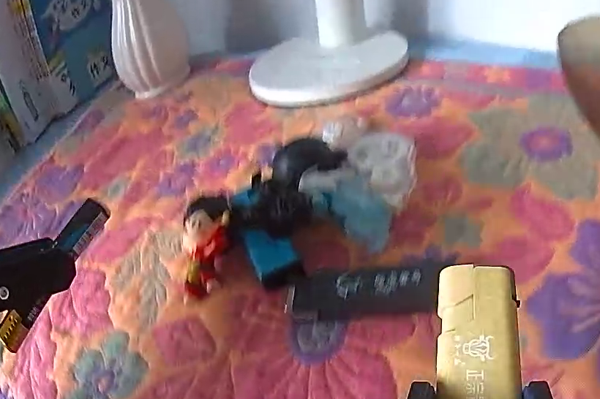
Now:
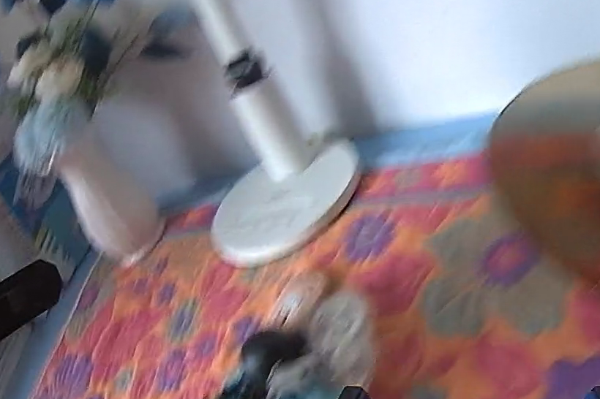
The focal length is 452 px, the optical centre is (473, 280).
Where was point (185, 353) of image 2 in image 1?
[196, 167]
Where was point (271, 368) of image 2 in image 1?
[304, 171]
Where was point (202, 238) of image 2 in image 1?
[232, 82]
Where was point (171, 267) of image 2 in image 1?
[194, 100]
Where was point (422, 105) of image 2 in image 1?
[471, 24]
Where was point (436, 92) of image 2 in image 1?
[490, 15]
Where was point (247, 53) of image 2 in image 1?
out of view
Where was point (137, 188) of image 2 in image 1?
[178, 26]
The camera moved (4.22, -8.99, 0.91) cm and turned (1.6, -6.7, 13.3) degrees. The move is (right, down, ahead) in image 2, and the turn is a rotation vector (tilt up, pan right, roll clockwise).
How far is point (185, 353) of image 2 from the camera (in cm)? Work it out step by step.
Same point in image 1: (196, 167)
Lens distortion: too large to triangulate
Depth ≈ 30.6 cm
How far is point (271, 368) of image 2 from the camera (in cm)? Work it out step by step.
Same point in image 1: (304, 171)
Lens distortion: too large to triangulate
Depth ≈ 25.0 cm
